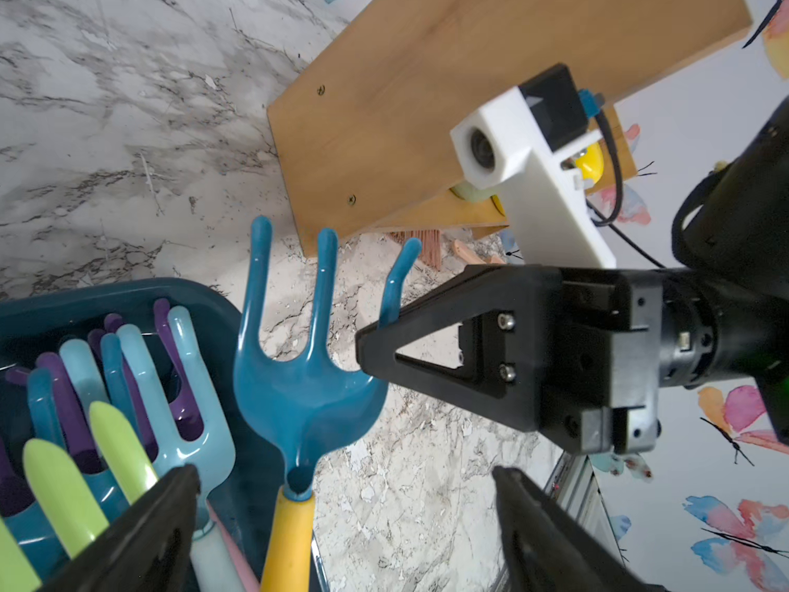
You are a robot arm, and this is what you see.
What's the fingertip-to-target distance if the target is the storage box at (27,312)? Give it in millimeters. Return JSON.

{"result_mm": 155}

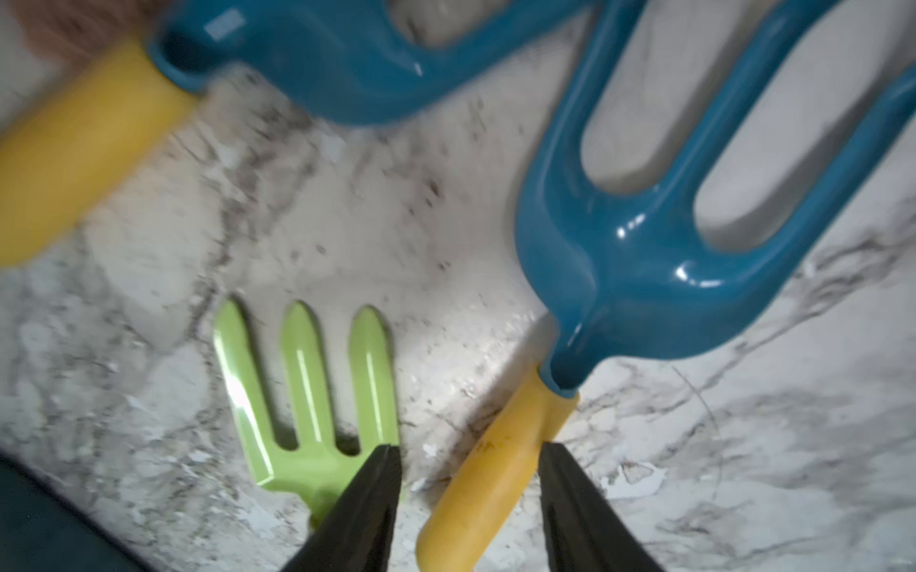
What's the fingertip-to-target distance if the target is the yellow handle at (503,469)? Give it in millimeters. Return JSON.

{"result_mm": 19}

